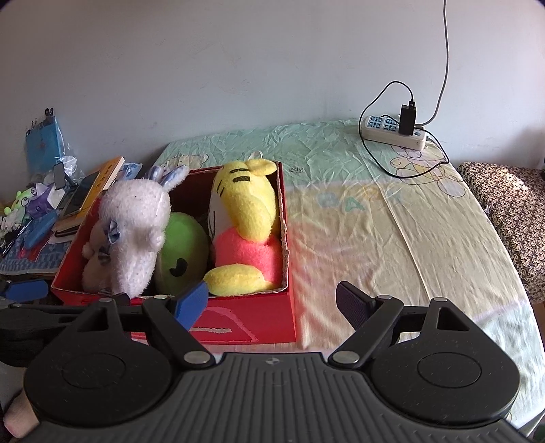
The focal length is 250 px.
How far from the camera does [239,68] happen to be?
577 mm

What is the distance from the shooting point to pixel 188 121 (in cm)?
68.4

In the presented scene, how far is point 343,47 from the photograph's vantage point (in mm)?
526

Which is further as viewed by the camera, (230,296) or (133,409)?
(230,296)

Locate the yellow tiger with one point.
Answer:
(245,218)

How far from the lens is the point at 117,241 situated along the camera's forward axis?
7.89 inches

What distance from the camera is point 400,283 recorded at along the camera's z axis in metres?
0.313

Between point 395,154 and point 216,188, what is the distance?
0.455 m

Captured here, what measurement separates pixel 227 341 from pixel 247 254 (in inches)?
5.05

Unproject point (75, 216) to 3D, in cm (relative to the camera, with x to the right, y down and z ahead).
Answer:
(-48.8, -1.2, 48.7)

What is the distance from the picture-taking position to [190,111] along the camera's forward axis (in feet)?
2.168

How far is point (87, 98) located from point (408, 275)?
0.964 meters

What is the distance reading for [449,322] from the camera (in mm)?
71

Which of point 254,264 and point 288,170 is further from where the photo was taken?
point 288,170

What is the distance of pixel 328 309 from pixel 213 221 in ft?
0.588

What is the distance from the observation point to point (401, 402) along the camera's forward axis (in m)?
0.038

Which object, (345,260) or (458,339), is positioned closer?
(458,339)

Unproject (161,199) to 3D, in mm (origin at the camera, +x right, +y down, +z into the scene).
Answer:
(-110, -21, 234)
